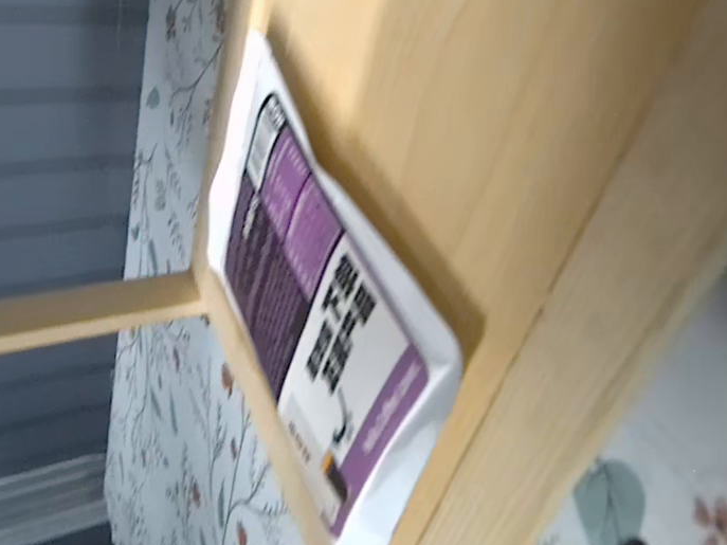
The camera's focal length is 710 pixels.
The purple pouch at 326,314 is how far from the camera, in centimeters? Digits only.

20.7

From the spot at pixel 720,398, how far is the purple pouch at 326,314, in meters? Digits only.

0.102

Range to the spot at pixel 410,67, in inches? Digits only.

6.9

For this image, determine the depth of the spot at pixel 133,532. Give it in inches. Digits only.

24.8

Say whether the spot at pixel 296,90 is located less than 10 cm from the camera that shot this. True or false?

false

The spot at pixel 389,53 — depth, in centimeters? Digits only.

18.4

